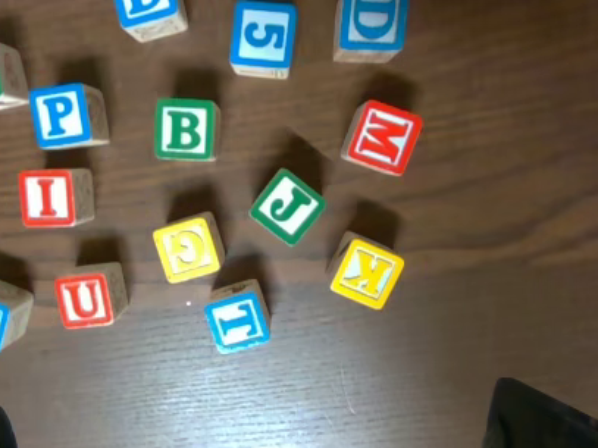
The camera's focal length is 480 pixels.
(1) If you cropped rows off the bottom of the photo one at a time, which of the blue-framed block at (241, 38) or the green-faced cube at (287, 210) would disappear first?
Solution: The green-faced cube.
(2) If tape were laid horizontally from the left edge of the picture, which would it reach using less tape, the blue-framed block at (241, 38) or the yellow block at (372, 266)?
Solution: The blue-framed block.
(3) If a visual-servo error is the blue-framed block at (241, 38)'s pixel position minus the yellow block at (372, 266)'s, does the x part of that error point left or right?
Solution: Left.
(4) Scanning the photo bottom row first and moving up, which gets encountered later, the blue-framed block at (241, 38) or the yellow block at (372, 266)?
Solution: The blue-framed block.
